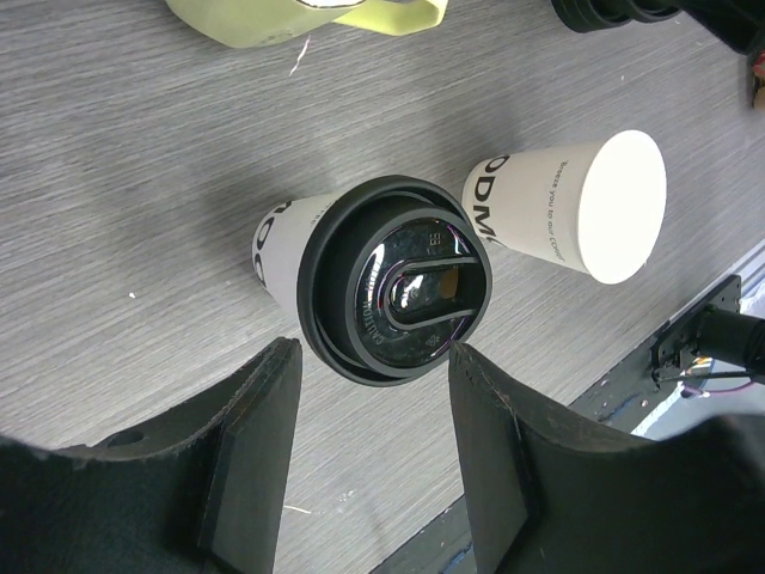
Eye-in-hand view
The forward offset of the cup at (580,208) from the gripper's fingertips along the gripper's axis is 4.4 inches.
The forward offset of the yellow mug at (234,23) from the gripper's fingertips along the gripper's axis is 4.6 inches.
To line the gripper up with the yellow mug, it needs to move 2.1 inches to the left.
